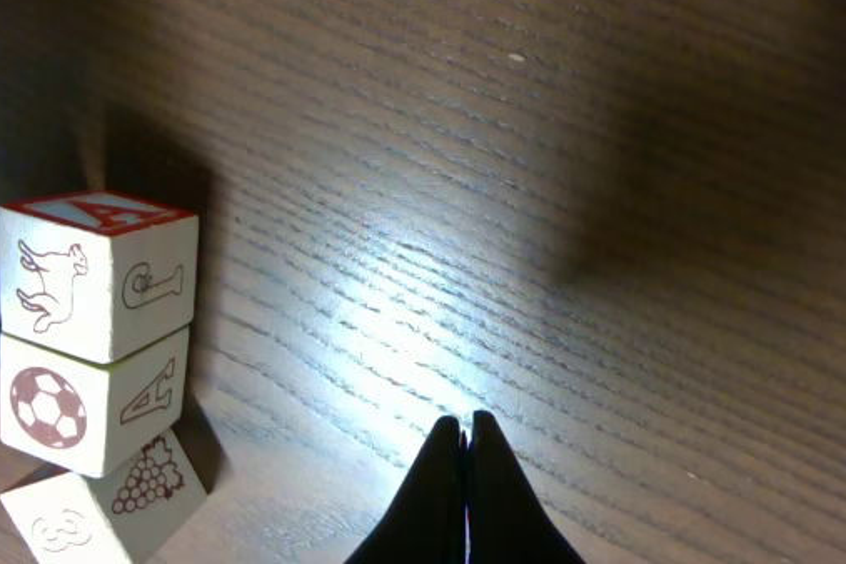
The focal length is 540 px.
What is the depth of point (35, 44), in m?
0.14
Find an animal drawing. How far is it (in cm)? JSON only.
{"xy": [57, 266], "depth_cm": 11.3}
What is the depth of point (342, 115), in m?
0.12
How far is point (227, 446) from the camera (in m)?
0.15
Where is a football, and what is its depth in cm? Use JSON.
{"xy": [47, 404], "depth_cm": 12.2}
